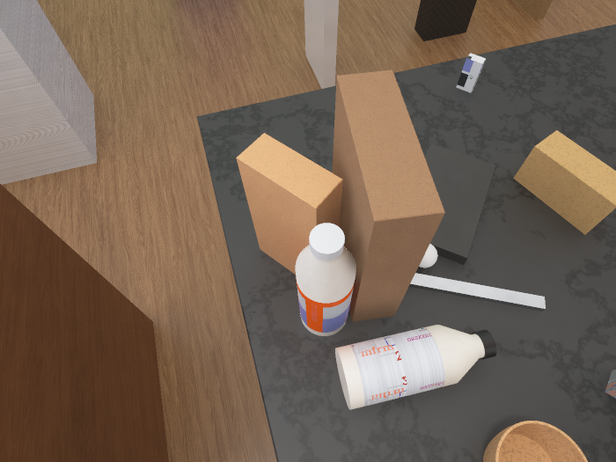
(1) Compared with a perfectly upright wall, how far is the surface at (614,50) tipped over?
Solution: 90°
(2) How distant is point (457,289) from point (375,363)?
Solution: 16.4cm
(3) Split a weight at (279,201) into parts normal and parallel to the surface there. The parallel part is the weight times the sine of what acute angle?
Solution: 90°
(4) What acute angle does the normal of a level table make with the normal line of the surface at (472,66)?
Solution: 90°
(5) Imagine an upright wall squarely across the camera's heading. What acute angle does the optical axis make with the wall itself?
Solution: 30°
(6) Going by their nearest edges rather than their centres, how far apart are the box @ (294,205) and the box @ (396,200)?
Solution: 0.7cm
